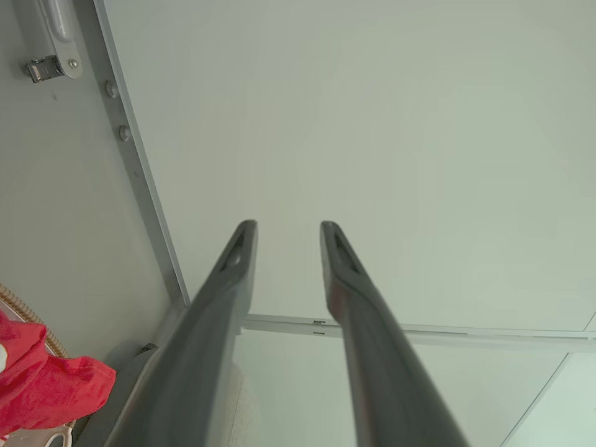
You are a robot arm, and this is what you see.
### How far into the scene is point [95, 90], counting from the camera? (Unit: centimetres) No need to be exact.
around 51 centimetres

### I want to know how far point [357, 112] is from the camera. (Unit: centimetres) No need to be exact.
around 58 centimetres

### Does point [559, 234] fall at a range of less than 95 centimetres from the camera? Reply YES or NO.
YES

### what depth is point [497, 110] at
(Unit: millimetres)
around 521 millimetres

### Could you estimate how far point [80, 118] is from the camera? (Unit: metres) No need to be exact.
around 0.49 metres

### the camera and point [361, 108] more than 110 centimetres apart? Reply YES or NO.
NO

